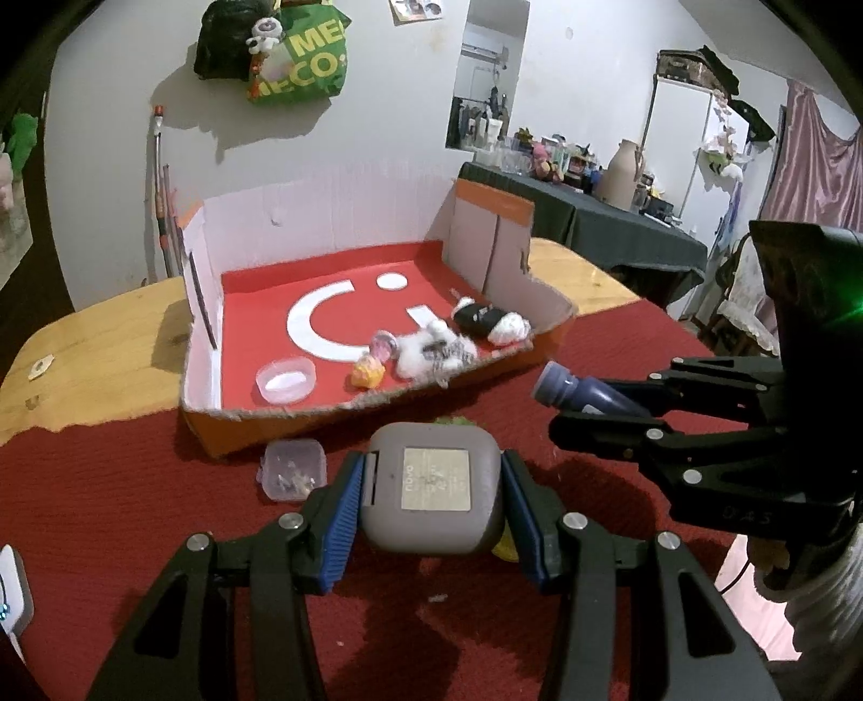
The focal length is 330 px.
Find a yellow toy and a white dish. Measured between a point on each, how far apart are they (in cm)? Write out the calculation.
Yellow toy: at (368, 372), depth ~ 20.9 cm
White dish: at (286, 378), depth ~ 21.4 cm
Offset across the image ~ 6.1 cm
Depth offset = 21.4 - 20.9 = 0.5 cm
Total distance = sqrt(offset across the image**2 + depth offset**2) = sqrt(6.1**2 + 0.5**2) = 6.1 cm
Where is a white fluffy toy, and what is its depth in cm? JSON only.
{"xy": [434, 353], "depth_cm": 23.3}
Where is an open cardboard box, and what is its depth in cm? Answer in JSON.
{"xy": [206, 307], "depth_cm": 22.5}
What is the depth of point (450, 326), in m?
0.292
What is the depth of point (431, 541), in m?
0.093
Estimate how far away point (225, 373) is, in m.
0.217
